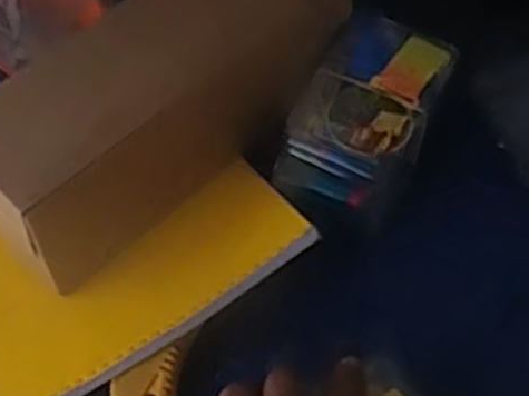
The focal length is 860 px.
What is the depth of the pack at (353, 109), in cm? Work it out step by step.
Edge pixels: (401, 26), (322, 200)
Physical size ≈ 11.4 cm
Apparent size = √((401 - 322)² + (200 - 26)²) = 191 px
Distance from the camera = focal length × physical size / apparent size = 860 × 11.4 / 191 = 51.3 cm
